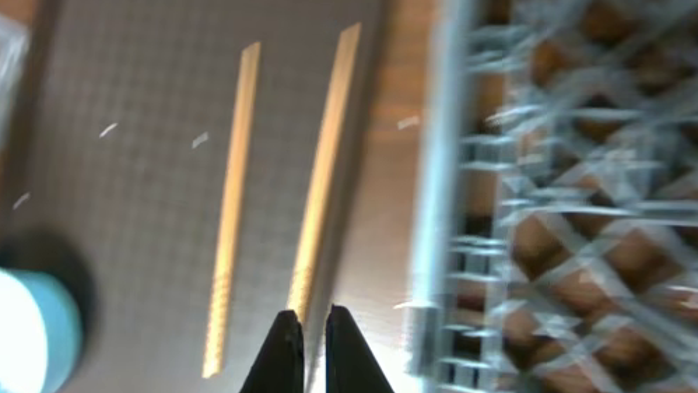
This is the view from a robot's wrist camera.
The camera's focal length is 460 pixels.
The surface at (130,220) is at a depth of 346 millimeters.
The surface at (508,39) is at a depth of 276 millimeters.
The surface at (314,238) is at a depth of 312 millimeters.
